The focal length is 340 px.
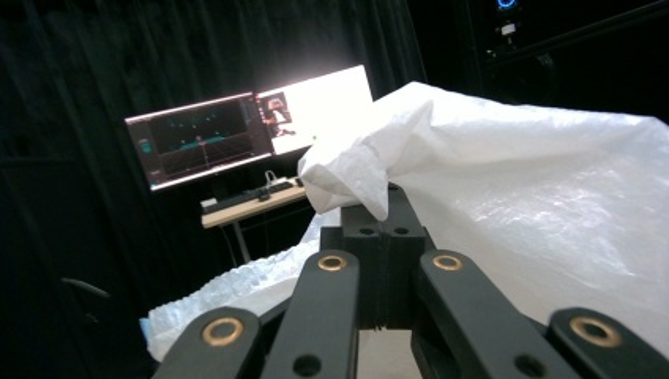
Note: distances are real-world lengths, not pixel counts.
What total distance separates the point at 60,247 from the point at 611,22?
187.8 cm

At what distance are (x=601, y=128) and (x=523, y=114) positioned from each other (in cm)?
2.8

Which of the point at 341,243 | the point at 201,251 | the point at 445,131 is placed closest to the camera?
the point at 341,243

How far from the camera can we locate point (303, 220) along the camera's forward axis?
6.540ft

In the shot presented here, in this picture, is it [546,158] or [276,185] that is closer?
[546,158]

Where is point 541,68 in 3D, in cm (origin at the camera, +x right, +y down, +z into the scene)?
(72.0, -42.1, 117.5)

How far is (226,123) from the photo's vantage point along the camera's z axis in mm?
1683

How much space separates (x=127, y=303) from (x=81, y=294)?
0.44m

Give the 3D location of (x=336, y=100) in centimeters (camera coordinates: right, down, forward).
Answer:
(1.4, -46.7, 177.8)

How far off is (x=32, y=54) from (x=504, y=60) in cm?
208.0

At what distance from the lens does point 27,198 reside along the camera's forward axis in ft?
3.65

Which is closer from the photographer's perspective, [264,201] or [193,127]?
[264,201]

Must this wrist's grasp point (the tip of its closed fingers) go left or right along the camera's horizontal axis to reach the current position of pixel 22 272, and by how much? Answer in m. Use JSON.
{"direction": "left", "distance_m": 0.995}

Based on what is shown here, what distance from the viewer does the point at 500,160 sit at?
0.12 meters

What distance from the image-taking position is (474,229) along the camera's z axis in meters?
0.12

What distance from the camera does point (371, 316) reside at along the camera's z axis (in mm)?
83

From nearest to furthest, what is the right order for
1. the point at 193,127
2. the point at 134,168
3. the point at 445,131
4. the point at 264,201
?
1. the point at 445,131
2. the point at 264,201
3. the point at 193,127
4. the point at 134,168

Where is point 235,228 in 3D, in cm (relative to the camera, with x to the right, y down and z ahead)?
(-48.6, 18.8, 169.1)

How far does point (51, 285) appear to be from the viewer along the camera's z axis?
1.10 meters

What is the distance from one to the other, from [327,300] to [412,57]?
2356 mm

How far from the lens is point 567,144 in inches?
4.86

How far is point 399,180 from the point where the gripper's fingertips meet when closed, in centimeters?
2.0

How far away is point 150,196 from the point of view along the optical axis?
1789 millimetres

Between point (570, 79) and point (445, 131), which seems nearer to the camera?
point (445, 131)

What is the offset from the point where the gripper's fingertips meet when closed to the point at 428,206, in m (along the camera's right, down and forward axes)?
(0.024, -0.001, 0.014)

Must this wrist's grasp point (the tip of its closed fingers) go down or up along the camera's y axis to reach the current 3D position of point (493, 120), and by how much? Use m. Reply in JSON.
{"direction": "up", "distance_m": 0.031}

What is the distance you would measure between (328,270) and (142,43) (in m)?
2.08
